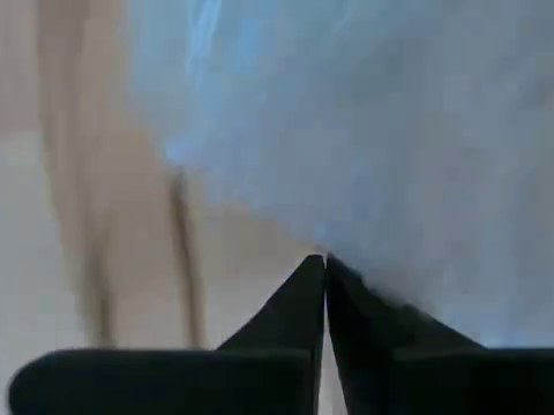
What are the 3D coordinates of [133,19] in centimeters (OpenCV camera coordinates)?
(-5.4, -7.2, 14.4)

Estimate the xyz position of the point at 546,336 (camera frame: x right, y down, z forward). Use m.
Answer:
(0.134, 0.064, 0.178)

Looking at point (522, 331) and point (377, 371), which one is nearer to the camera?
point (377, 371)

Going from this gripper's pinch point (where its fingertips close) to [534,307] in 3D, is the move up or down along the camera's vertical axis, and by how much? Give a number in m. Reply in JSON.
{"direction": "down", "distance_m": 0.030}

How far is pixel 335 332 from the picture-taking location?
9.1 centimetres

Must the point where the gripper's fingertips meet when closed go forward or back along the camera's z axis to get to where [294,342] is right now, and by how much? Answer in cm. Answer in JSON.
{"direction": "back", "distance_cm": 5.0}

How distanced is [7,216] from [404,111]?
0.529 ft

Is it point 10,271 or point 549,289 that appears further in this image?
point 549,289

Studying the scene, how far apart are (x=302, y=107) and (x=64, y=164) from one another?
9.4 cm

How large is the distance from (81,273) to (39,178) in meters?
0.040

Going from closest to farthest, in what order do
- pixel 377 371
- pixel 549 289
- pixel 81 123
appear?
pixel 377 371
pixel 81 123
pixel 549 289

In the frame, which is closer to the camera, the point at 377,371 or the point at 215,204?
the point at 377,371

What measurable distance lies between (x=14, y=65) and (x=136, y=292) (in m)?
0.095

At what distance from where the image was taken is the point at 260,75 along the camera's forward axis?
147mm

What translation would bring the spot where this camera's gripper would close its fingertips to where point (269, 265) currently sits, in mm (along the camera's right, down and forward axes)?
(-19, 5, 49)

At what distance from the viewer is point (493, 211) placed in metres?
0.167

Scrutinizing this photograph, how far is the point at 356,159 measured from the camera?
0.511 ft

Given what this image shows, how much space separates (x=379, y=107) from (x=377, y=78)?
0.012m

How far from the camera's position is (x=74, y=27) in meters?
0.142

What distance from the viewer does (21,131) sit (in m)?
0.142

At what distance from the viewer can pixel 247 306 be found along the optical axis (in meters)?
0.159

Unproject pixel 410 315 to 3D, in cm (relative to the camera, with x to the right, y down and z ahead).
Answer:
(2.5, 2.0, 6.8)

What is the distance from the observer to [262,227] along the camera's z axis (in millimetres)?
154

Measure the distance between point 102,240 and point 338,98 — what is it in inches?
4.34

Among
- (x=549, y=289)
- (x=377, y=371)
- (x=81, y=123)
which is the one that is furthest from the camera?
(x=549, y=289)

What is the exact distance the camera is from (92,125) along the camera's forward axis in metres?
0.145

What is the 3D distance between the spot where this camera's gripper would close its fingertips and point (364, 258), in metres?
0.056
